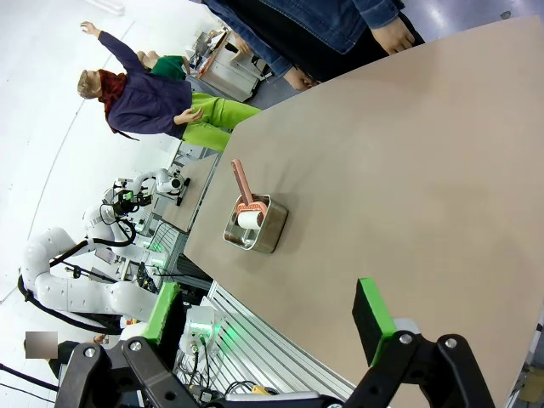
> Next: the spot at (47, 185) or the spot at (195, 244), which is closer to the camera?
Pretty sure it's the spot at (195, 244).
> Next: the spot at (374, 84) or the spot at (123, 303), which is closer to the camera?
Pretty sure it's the spot at (374, 84).
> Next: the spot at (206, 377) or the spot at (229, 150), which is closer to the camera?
Pretty sure it's the spot at (206, 377).
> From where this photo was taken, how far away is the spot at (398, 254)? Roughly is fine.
Around 0.40 m.
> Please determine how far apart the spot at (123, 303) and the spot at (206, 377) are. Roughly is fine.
0.39 m
